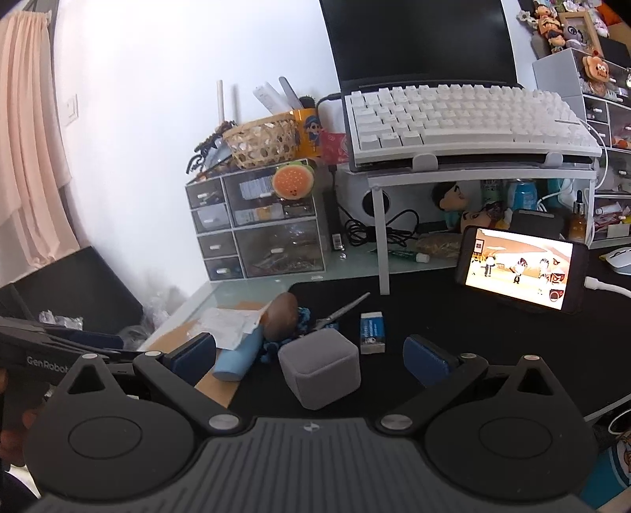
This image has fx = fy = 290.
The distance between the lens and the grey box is 0.201 m.
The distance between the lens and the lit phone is 0.260 m.
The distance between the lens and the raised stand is 0.328 m.
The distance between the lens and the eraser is 0.278 m.
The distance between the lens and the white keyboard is 0.273 m.
